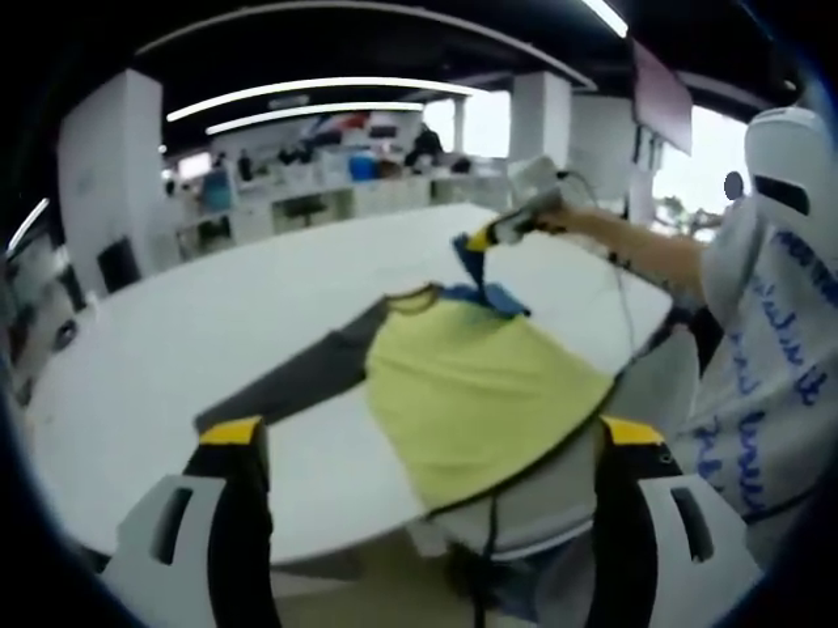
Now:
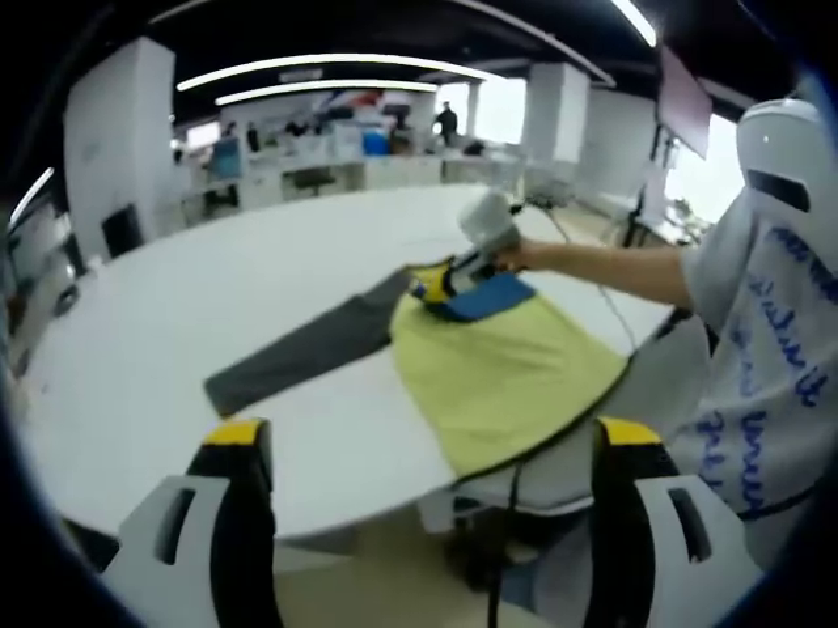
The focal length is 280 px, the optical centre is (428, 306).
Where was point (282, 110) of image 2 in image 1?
[272, 137]
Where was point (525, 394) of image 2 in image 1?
[502, 423]
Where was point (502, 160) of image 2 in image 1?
[489, 175]
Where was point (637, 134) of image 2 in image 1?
[620, 136]
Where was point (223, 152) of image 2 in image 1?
[213, 183]
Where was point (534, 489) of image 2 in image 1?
[510, 520]
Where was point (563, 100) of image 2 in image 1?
[547, 109]
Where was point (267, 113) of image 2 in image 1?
[258, 140]
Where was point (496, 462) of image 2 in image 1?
[471, 494]
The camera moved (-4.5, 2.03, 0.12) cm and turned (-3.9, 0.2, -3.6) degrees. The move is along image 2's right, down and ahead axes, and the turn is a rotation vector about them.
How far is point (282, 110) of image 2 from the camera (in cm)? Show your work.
Match in image 1: (272, 137)
Lens distortion: too large to triangulate
Depth by eye ≈ 407.8 cm
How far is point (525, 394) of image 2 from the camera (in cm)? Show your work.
Match in image 1: (502, 423)
Lens distortion: too large to triangulate
Depth by eye ≈ 36.9 cm
